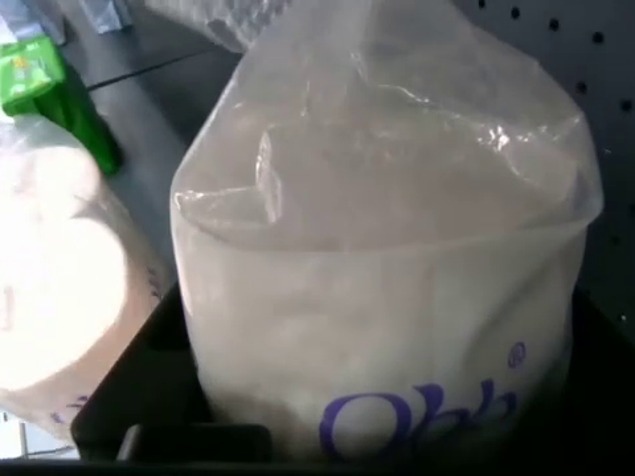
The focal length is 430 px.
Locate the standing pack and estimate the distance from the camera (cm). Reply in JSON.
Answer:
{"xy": [33, 291], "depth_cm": 17.7}

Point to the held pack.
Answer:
(397, 317)

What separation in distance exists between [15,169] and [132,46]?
669 millimetres

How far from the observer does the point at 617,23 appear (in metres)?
0.21

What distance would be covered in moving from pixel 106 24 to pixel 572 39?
88.6 cm

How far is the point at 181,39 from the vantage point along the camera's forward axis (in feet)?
2.60

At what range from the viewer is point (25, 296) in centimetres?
17.6

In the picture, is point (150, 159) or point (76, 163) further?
point (150, 159)

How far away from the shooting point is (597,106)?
0.755 feet

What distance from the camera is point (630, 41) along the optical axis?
208 mm

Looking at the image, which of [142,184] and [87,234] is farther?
[142,184]

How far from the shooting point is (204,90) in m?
0.64

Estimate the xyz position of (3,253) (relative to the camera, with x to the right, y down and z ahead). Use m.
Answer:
(-0.135, 0.007, 0.193)

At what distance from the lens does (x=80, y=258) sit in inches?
7.47

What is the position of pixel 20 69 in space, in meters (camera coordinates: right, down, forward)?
(-0.326, -0.185, 0.492)

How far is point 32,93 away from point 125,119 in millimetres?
169

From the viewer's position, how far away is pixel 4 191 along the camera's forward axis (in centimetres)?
22.0

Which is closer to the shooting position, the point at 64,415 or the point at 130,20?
the point at 64,415

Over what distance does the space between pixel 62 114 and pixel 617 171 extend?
47.7cm
